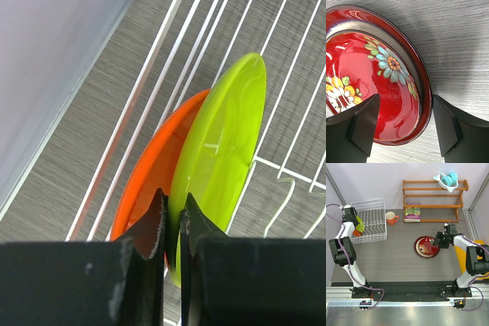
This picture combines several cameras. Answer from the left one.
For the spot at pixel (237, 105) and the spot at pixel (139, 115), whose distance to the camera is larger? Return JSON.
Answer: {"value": "spot at pixel (139, 115)"}
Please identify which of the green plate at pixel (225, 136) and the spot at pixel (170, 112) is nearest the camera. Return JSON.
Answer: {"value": "green plate at pixel (225, 136)"}
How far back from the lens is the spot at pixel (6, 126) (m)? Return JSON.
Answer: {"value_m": 0.246}
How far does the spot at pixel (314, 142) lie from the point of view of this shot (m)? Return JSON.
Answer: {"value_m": 0.253}
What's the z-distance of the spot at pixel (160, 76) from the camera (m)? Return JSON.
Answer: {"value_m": 0.267}
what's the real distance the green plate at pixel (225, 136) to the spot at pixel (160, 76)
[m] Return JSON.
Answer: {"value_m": 0.109}
